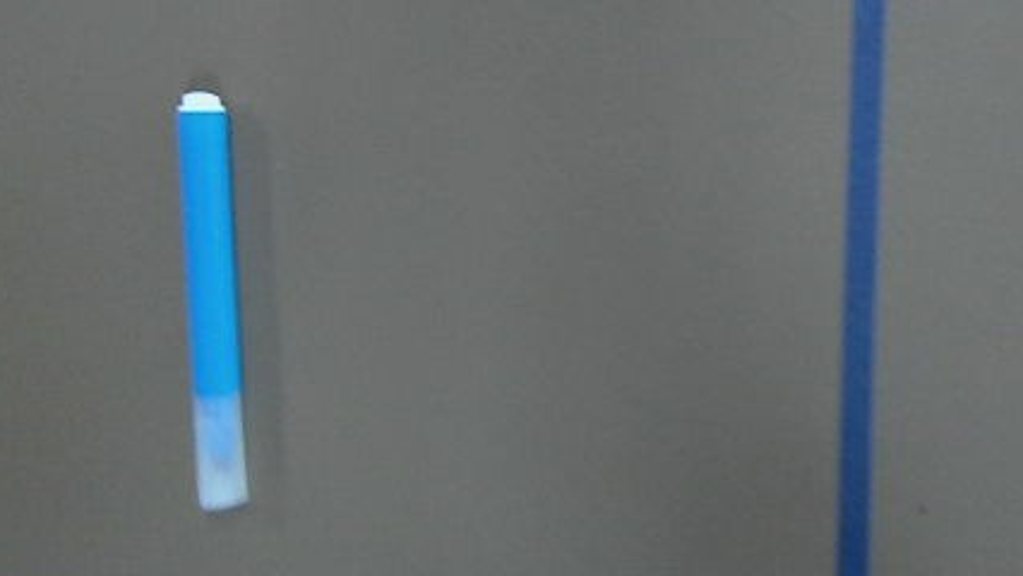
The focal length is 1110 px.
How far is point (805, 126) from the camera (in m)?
0.352
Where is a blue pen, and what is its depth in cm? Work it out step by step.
Location: (200, 116)
Endpoints: (201, 91), (223, 506)
Span in pixels = √((223 - 201)² + (506 - 91)²) = 416 px
Physical span ≈ 13.9 cm
Distance = focal length · physical span / span in pixels = 1110 · 13.9 / 416 = 37.1 cm
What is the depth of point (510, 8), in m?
0.363
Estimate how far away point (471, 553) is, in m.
0.365
